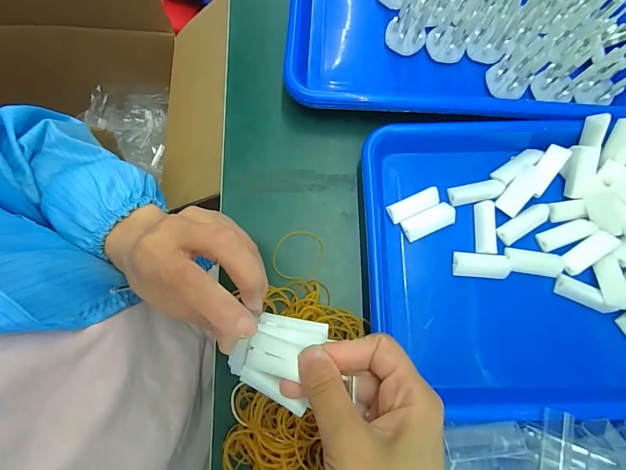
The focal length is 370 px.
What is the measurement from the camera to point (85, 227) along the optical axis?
0.268 meters

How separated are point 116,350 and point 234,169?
181 millimetres

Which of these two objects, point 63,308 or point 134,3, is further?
point 134,3

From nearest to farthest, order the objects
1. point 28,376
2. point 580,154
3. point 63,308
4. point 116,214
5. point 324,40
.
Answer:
point 28,376, point 63,308, point 116,214, point 580,154, point 324,40

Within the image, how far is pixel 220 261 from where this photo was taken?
19.4 cm

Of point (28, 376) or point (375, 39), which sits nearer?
point (28, 376)

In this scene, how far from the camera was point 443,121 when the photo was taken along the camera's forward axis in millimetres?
337

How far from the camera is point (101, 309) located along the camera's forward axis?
0.241 metres

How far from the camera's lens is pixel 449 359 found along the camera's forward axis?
1.023ft

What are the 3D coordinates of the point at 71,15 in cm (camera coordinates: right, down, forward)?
(-40.3, -36.6, 60.1)

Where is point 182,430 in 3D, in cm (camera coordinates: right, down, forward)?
(-10.8, 16.2, 30.2)

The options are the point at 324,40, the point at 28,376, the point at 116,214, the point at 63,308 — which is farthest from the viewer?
the point at 324,40

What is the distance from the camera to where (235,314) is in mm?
177

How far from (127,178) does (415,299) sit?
0.862 ft

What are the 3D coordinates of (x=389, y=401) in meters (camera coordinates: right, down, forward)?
(0.039, 0.086, 0.190)

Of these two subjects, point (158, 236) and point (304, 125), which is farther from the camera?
point (304, 125)

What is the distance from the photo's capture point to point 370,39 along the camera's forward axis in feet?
1.198

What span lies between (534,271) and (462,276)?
0.062 metres

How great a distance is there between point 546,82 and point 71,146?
1.457 ft

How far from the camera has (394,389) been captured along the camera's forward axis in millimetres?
192

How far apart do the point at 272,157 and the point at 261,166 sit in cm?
1.5

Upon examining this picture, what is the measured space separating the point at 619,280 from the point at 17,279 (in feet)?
1.428

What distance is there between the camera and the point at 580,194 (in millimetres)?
329
